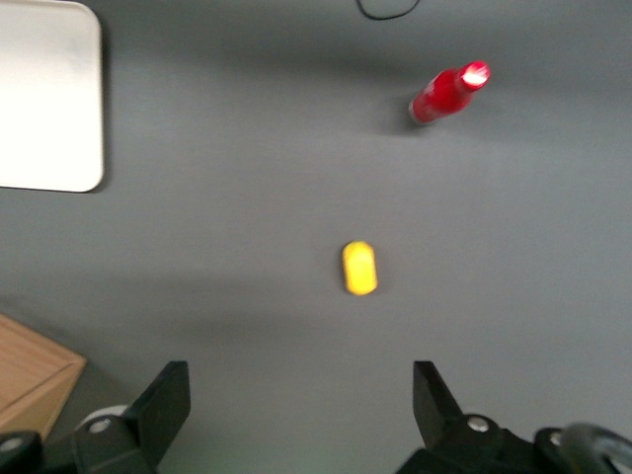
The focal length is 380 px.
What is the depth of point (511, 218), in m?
0.589
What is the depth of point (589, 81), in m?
0.561
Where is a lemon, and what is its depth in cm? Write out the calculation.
Pixel: (359, 268)
Endpoints: (356, 240), (362, 295)
Size in pixels = sqrt((362 - 356)**2 + (295 - 240)**2) = 55 px
Actual size ~ 8.2 cm
Distance = focal length * actual size / size in pixels = 380 * 8.2 / 55 = 56.7 cm
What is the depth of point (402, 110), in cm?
56.5
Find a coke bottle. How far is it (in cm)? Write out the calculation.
Pixel: (446, 96)
Endpoints: (435, 77), (465, 107)
Size in pixels = sqrt((465 - 435)**2 + (107 - 77)**2) = 42 px
Actual size ~ 5.1 cm
Distance = focal length * actual size / size in pixels = 380 * 5.1 / 42 = 46.1 cm
